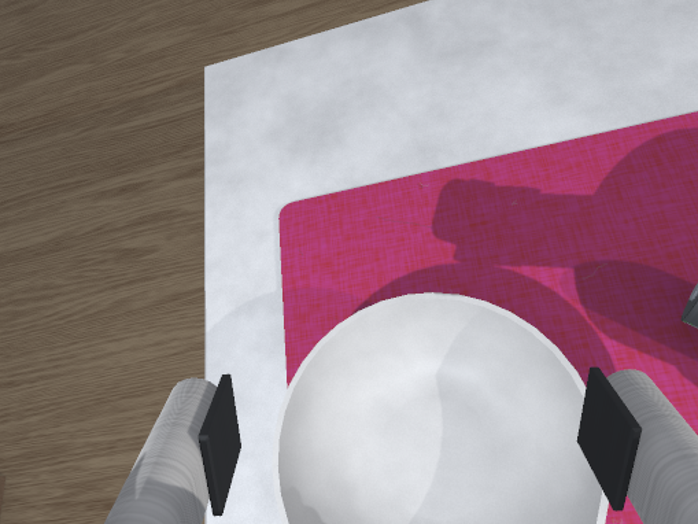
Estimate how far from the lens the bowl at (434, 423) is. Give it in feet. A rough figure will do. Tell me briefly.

Estimated at 1 foot.

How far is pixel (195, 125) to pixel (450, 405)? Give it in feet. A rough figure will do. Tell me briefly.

Around 5 feet, point to point.

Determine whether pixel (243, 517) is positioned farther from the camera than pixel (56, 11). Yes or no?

no

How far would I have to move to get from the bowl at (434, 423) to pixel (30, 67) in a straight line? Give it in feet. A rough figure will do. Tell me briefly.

Approximately 7 feet.

